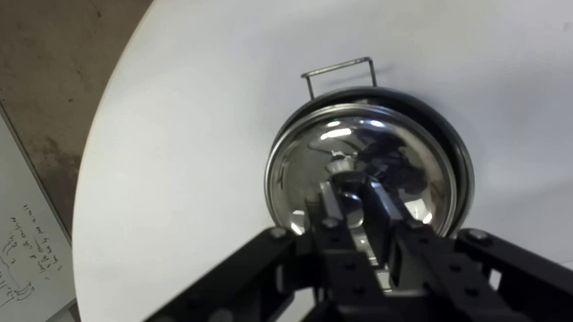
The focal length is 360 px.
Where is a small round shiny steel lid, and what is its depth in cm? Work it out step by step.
Location: (351, 137)
Endpoints: (267, 167), (452, 169)
Apparent size = √((452 − 267)² + (169 − 167)²) = 185 px
Physical size ≈ 9.3 cm
Distance = focal length × physical size / apparent size = 360 × 9.3 / 185 = 18.1 cm
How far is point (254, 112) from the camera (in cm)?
23.3
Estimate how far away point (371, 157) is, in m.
0.183
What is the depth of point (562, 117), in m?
0.172
